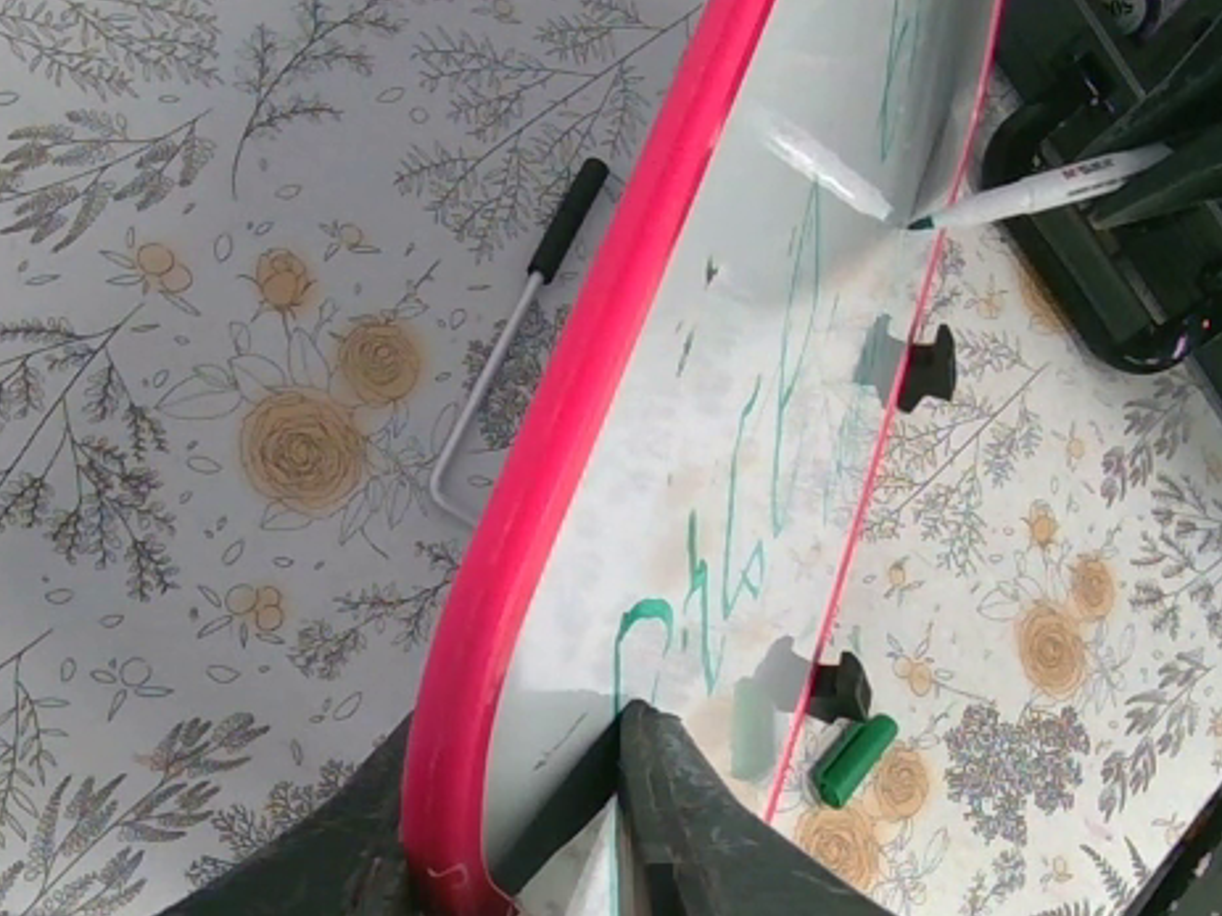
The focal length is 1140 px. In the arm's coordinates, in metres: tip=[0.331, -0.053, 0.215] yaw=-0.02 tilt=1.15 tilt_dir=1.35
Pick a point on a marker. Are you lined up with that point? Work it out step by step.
Marker: at (1096, 175)
Spot straight below the gripper: (545, 737)
Gap right in the picture ≈ 0.197 m
Gap up in the picture ≈ 0.176 m
Picture right, in the arm's axes = (cos(yaw), sin(yaw)) = (cos(-0.02), sin(-0.02)) = (1.000, -0.020)
Picture up, in the arm's axes = (-sin(yaw), cos(yaw)) = (0.020, 1.000)
Move = gap right * picture right + gap up * picture up = 0.197 * (1.000, -0.020) + 0.176 * (0.020, 1.000) = (0.201, 0.172) m
Target = tip + move = (0.331, -0.053) + (0.201, 0.172) = (0.532, 0.119) m
Length of the move = sqrt(0.201^2 + 0.172^2) = 0.265 m
Lined up (within 0.02 m)? 0.265 >= 0.02, so no
